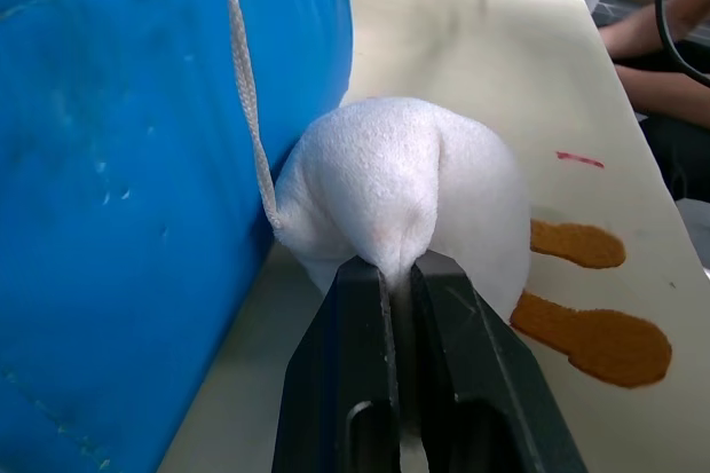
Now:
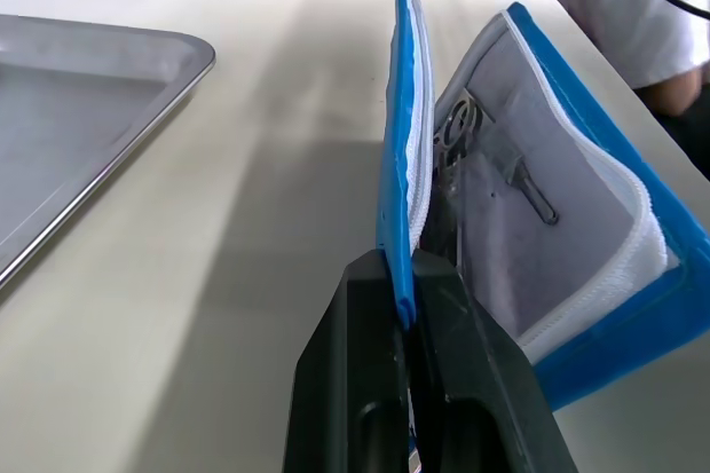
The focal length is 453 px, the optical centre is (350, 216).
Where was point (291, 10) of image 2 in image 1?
out of view
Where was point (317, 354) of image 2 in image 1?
on the gripper
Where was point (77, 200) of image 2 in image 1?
out of view
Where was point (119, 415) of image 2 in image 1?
out of view
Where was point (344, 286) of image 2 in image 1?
on the gripper
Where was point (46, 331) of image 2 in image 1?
out of view
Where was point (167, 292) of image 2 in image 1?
out of view
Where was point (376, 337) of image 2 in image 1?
on the gripper
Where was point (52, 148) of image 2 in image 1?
out of view
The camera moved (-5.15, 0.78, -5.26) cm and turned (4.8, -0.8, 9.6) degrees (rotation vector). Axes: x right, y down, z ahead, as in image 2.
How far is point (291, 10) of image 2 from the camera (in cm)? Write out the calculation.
Same point in image 1: out of view, so can't triangulate
Depth ~ 40.7 cm
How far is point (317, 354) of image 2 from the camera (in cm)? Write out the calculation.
Same point in image 1: it moves with the camera, so can't triangulate
Depth ~ 6.5 cm
